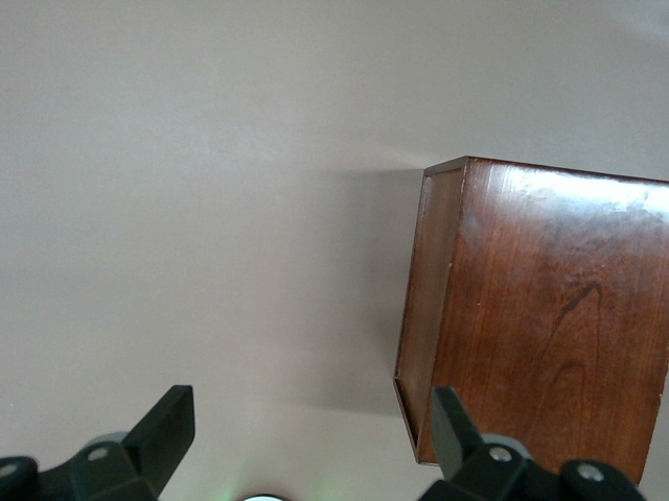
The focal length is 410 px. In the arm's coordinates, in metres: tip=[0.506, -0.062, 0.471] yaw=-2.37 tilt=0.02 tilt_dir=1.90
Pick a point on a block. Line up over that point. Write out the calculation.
Block: at (537, 312)
Where the gripper would land: (334, 262)
Gap right in the image: about 0.222 m
Gap up in the image: about -0.031 m
Image right, in the arm's axes = (cos(yaw), sin(yaw)) = (cos(-2.37), sin(-2.37)) = (-0.717, -0.697)
Image up, in the arm's axes = (-sin(yaw), cos(yaw)) = (0.697, -0.717)
Move = gap right * image right + gap up * image up = 0.222 * (-0.717, -0.697) + (-0.031) * (0.697, -0.717) = (-0.181, -0.133) m
Goal = tip + move = (0.506, -0.062) + (-0.181, -0.133) = (0.325, -0.195) m
Distance to move = sqrt((-0.181)^2 + (-0.133)^2) = 0.225 m
Already lined up (within 0.02 m)? 0.225 >= 0.02, so no
